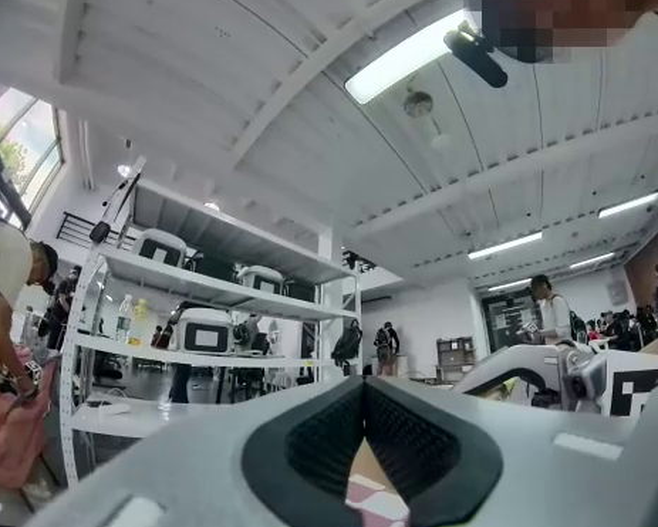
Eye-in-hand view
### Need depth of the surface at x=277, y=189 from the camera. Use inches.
~109.1 inches

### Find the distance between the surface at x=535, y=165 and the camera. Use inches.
~72.5 inches

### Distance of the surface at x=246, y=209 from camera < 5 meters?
yes

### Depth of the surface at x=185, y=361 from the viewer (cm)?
~102.5 centimeters

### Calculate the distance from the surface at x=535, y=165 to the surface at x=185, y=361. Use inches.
~153.3 inches

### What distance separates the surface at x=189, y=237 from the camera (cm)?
~175.4 centimeters

